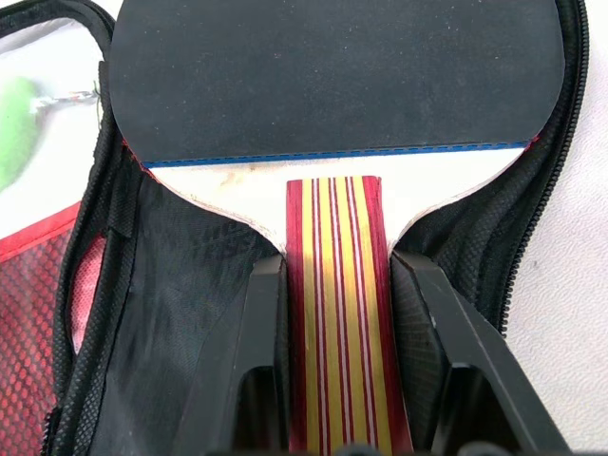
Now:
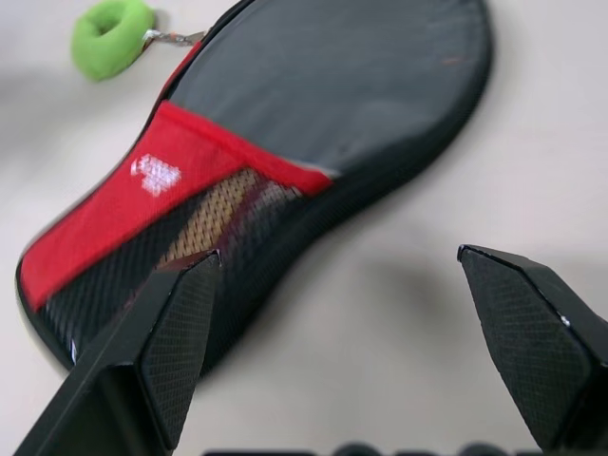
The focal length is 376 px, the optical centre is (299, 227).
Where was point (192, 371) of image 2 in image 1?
on the gripper
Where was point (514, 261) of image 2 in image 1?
on the gripper
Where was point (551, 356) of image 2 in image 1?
on the gripper
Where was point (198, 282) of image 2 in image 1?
on the gripper
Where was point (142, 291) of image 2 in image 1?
on the gripper
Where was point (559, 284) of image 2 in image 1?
on the gripper
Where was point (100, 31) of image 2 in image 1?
out of view
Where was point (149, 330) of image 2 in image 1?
on the gripper
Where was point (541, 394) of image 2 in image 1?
on the gripper
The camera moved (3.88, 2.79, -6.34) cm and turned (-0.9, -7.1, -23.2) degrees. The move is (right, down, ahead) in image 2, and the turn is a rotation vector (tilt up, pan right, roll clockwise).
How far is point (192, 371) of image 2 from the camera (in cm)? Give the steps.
Same point in image 1: it moves with the camera, so can't triangulate
Estimated depth ~ 8.1 cm
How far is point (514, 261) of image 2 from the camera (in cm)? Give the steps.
Same point in image 1: it moves with the camera, so can't triangulate
Estimated depth ~ 8.3 cm
